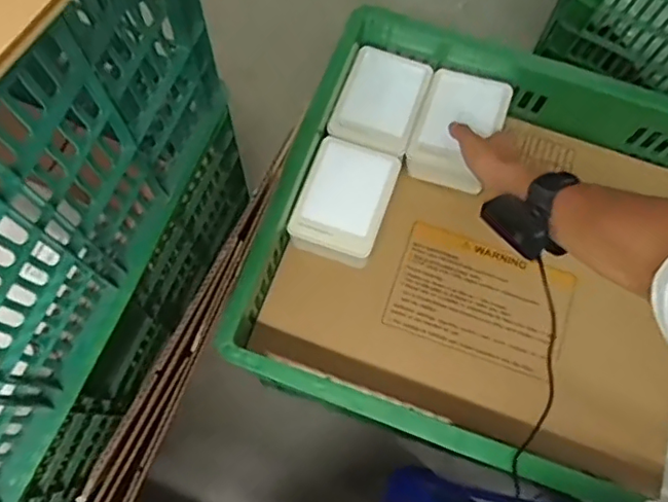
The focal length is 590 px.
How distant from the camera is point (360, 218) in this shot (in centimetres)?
69.5

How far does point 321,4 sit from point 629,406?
3.221 feet

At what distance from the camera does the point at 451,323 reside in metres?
0.71

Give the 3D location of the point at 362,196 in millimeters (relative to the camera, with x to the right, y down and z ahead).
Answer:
(33, -64, 701)

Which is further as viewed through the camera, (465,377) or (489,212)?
(465,377)

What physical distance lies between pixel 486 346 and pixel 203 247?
1.355 feet

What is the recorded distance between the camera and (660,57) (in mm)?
860

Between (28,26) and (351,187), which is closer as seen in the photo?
(28,26)

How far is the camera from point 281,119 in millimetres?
1135

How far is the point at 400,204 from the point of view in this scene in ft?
2.44

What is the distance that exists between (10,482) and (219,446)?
42.1cm

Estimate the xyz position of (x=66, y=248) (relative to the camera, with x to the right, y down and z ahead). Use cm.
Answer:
(-22.5, -0.2, 49.8)

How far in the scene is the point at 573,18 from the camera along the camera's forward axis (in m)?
0.90

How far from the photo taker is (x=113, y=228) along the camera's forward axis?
583mm

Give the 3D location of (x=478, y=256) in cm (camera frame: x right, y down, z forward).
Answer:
(17.9, 0.7, 73.2)

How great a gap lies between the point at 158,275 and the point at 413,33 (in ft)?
1.42

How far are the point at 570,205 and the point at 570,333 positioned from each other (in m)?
0.23

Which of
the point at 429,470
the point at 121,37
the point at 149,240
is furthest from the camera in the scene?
the point at 429,470

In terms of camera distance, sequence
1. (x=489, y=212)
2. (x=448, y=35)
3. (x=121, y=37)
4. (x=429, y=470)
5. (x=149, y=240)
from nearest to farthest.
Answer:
(x=121, y=37)
(x=489, y=212)
(x=149, y=240)
(x=448, y=35)
(x=429, y=470)

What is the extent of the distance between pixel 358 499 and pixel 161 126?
2.080ft

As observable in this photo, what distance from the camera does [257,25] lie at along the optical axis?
1.39m

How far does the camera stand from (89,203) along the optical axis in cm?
51.5

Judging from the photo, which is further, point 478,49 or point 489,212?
point 478,49
